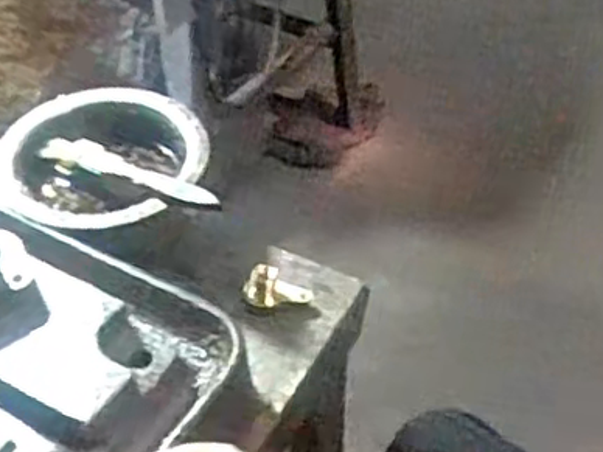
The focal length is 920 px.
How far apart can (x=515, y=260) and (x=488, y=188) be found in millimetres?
277

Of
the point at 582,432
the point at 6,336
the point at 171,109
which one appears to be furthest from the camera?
the point at 582,432

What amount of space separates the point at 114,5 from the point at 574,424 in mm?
917

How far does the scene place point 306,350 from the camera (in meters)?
0.572

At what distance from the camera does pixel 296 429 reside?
0.688 meters

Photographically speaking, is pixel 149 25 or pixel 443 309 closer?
pixel 149 25

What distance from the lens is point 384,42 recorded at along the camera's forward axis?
170.3cm

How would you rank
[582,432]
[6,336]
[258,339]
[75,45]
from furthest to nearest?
1. [582,432]
2. [75,45]
3. [258,339]
4. [6,336]

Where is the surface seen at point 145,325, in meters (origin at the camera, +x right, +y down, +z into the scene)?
(-0.090, 0.057, 0.531)

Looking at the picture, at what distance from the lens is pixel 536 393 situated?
56.56 inches

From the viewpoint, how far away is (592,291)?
4.564 ft

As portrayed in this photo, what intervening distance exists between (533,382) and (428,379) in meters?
0.168

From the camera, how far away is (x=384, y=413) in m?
1.426

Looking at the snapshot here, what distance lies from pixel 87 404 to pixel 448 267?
3.630 ft

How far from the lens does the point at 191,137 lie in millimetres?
620

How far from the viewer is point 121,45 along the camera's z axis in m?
1.166

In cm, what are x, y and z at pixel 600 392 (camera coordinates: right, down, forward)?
(46.9, 26.1, 142.8)

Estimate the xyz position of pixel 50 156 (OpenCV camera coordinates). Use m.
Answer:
(-0.169, -0.047, 0.622)

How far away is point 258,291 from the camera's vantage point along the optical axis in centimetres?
58.1

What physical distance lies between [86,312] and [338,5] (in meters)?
1.189

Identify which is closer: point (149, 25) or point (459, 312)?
point (149, 25)

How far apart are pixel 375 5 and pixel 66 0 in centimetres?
68.1

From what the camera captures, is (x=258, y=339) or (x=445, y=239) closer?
(x=258, y=339)
